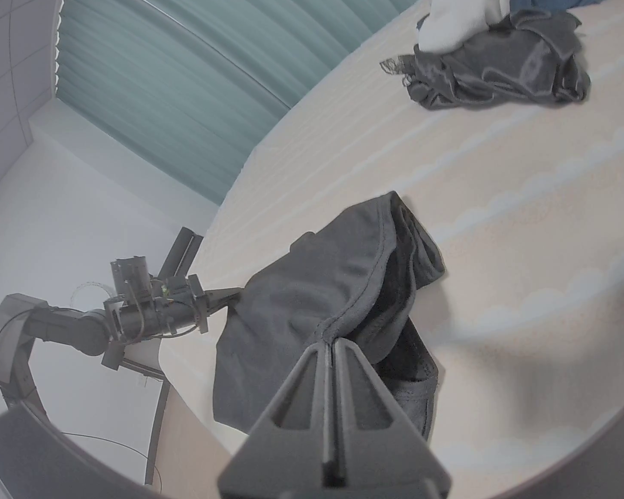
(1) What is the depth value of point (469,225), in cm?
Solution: ~14.3 cm
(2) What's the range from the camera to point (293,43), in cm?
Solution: ~106.3 cm
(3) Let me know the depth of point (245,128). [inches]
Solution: ~66.2 in
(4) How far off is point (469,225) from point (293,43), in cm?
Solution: ~159.3 cm
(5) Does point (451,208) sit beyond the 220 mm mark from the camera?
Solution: no
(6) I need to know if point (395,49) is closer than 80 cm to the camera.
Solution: yes
